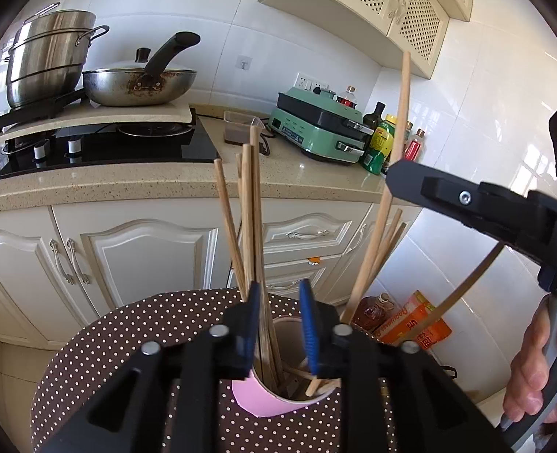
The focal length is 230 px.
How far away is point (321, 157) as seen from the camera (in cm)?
64.0

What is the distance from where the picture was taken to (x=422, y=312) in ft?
2.666

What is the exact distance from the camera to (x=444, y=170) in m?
0.743

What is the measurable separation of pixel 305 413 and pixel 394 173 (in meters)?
0.266

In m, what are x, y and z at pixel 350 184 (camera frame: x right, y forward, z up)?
(0.193, 0.581, 0.114)

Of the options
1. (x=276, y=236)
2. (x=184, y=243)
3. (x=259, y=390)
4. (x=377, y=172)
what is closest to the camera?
(x=259, y=390)

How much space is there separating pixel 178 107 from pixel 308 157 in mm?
391

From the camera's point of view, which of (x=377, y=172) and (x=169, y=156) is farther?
(x=377, y=172)

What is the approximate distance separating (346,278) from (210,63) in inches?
41.27

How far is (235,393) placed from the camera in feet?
0.622

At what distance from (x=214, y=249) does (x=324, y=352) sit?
45.6 cm

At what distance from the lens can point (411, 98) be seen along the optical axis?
2.674 feet

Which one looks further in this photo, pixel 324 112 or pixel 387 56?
pixel 387 56

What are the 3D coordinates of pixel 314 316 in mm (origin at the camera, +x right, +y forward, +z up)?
(15, 87, -37)

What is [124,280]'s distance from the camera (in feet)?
1.412

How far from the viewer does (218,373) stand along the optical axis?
0.059 meters

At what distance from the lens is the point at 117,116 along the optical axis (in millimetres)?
320
